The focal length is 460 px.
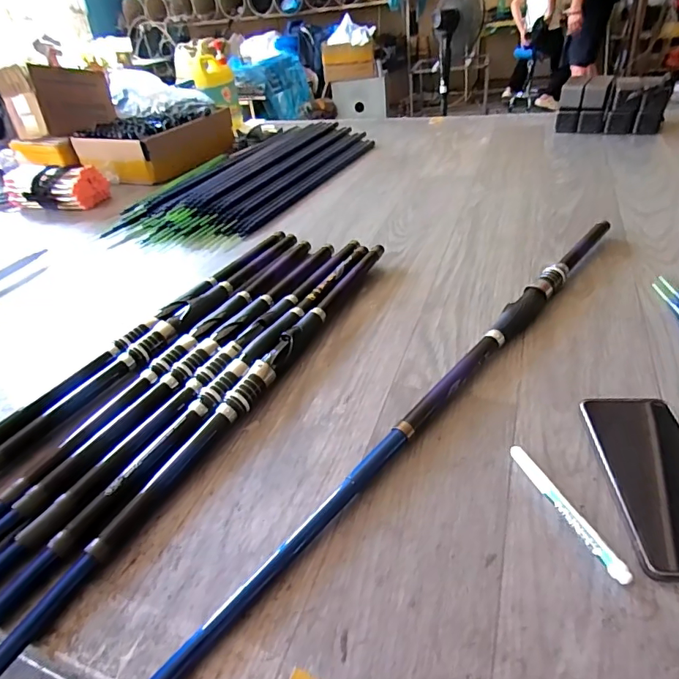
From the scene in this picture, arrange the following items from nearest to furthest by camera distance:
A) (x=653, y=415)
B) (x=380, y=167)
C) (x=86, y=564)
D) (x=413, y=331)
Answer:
1. (x=86, y=564)
2. (x=653, y=415)
3. (x=413, y=331)
4. (x=380, y=167)

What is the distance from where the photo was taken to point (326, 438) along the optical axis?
1.439ft

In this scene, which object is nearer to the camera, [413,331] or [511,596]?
[511,596]

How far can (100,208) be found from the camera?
1086 mm

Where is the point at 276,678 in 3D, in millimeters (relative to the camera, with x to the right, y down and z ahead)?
(-39, 212, 288)

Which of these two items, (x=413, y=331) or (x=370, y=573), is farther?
(x=413, y=331)

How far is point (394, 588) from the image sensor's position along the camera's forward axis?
322mm

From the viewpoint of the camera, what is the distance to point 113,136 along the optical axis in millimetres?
1111

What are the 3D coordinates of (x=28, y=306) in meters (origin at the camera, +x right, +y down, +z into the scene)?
(-0.486, -0.052, 0.719)

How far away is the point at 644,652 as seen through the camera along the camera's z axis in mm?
280

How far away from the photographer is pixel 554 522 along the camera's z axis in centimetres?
35.1

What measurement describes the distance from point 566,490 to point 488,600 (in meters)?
0.115

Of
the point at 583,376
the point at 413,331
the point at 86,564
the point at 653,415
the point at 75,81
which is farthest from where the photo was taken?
the point at 75,81

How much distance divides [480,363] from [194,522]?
0.312 metres

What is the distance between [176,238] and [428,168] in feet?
1.840

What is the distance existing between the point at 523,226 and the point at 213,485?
62.4 centimetres

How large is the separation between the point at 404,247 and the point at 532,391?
351 mm

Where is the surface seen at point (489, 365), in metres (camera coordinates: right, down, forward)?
(0.159, 0.028, 0.487)

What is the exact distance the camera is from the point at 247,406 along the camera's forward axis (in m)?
0.466

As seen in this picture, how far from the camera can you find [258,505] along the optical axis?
389mm

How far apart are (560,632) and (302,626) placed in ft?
0.546

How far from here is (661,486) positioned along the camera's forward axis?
34.9 cm

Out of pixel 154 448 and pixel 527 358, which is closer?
pixel 154 448
